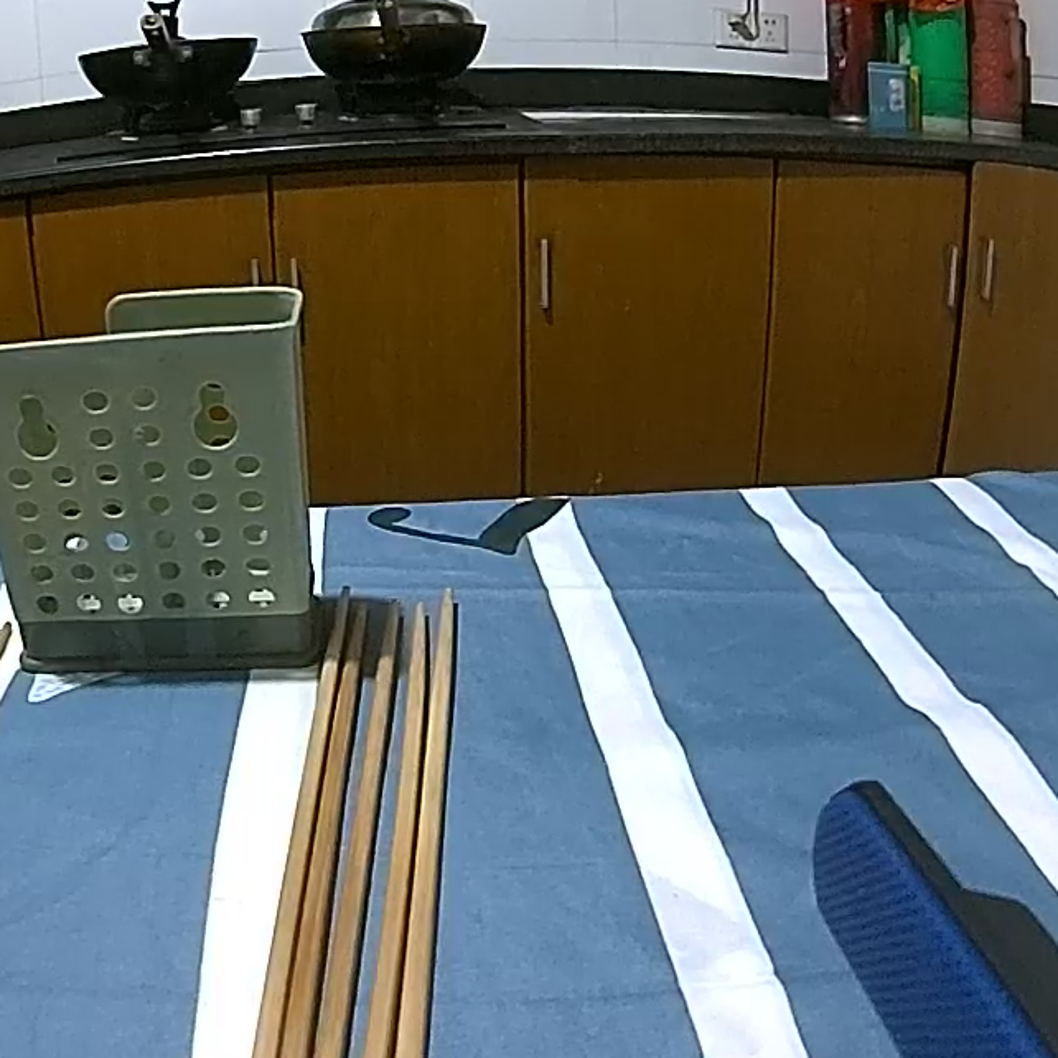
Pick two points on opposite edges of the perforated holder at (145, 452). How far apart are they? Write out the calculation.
True size ≈ 15.6 cm
Edge pixels: (123, 295), (145, 668)
Size in pixels = √((145 − 123)² + (668 − 295)²) = 374 px
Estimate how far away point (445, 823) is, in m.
0.320
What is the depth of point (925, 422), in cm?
165.2
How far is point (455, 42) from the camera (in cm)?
155.8
